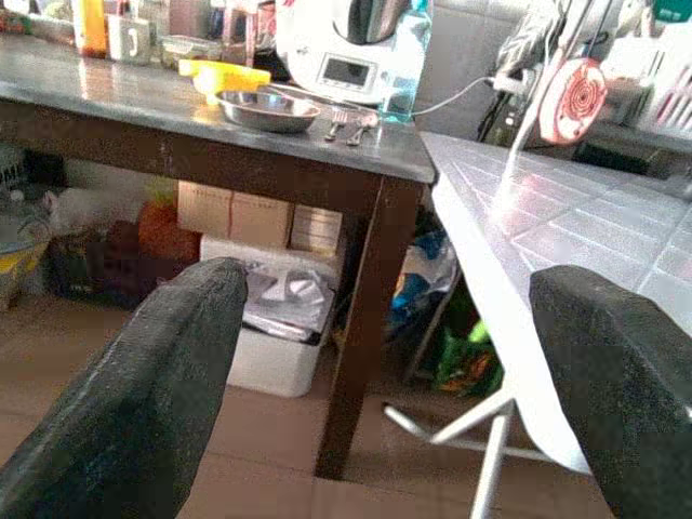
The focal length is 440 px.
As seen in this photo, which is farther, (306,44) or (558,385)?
(306,44)

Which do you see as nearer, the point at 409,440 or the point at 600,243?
the point at 600,243

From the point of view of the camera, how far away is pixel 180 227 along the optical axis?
119.3 centimetres

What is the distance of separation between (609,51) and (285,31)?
766 millimetres

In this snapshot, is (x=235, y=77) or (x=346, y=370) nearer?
(x=235, y=77)

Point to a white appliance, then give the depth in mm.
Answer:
(346, 49), 954 mm

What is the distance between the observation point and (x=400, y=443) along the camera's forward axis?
104.4cm

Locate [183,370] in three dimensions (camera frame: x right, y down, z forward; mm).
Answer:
(-25, 19, 67)

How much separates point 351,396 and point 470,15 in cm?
99.7

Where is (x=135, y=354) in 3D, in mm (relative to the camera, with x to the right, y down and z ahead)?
(-30, 15, 62)

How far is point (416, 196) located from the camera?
0.625 metres

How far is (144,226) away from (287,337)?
1.824 ft

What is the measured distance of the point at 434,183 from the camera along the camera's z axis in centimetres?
61.3

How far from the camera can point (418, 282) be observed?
93.9cm

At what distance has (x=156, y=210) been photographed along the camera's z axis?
4.029 feet

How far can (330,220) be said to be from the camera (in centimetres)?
117.9

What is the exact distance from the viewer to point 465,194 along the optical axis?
1.693ft

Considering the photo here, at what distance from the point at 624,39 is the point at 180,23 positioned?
1033 millimetres
